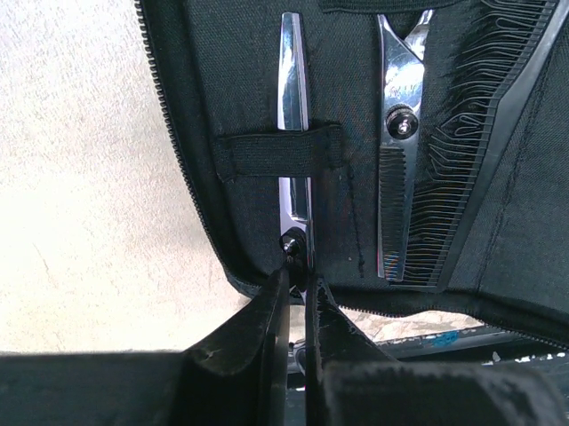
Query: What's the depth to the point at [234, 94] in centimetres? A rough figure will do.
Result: About 11 centimetres.
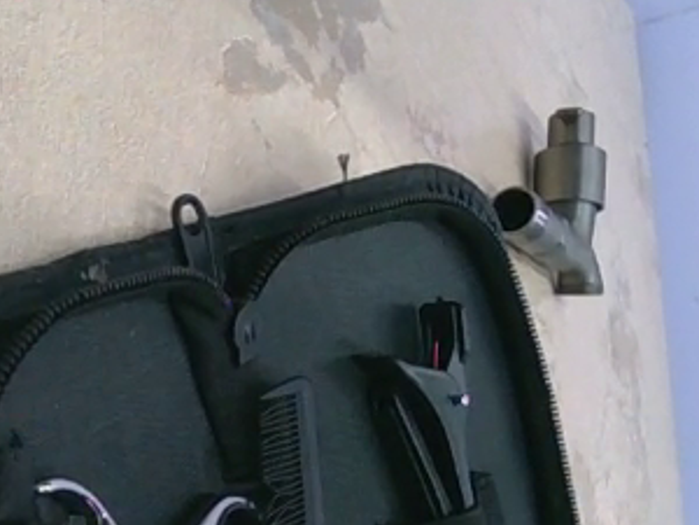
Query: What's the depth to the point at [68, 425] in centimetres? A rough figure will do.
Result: About 15 centimetres.
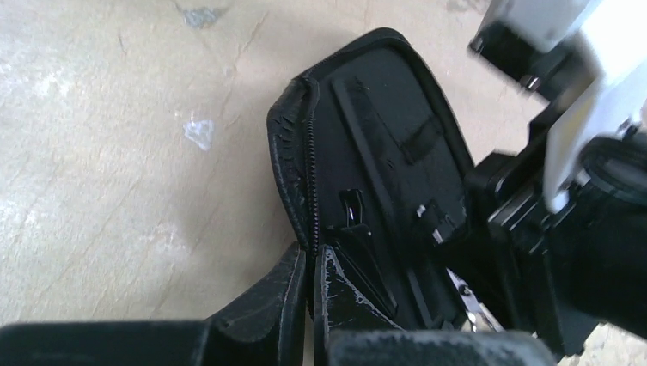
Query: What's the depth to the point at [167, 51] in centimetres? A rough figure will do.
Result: About 20 centimetres.
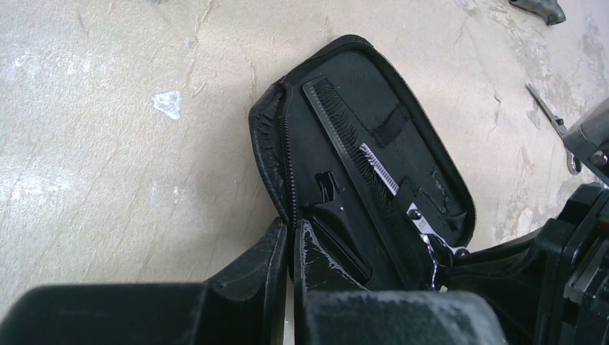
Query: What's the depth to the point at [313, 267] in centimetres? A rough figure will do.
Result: About 9 centimetres.
